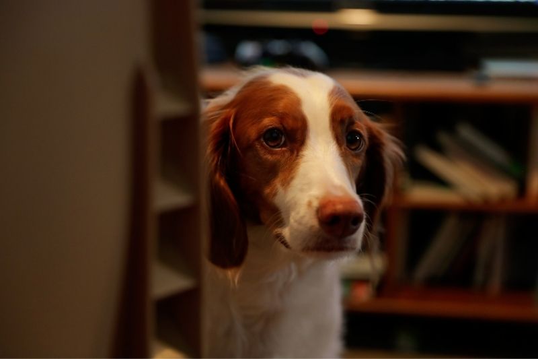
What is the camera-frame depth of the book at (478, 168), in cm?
163.4
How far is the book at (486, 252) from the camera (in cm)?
171.8
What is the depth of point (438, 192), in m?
1.645
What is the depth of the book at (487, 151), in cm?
162.2
